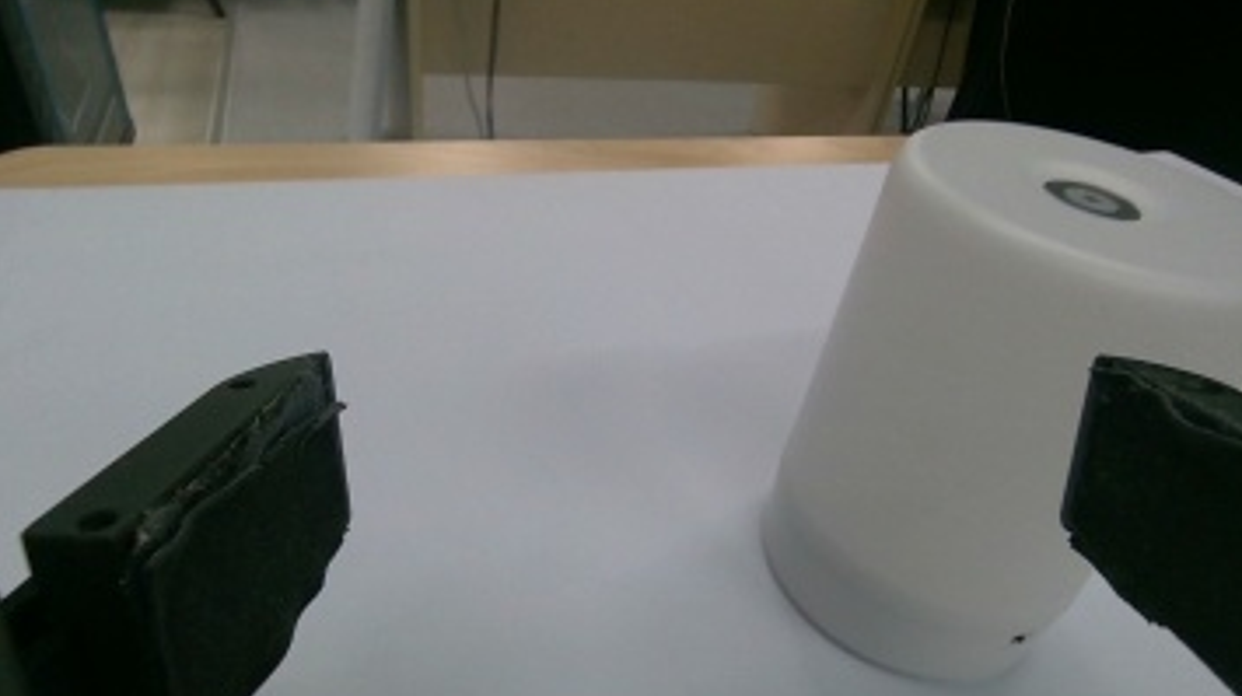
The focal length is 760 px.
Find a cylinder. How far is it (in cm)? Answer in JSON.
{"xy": [1054, 253], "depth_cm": 14.0}
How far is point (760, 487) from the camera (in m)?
0.250
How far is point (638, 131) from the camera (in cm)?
177.1
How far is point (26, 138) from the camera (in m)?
1.116
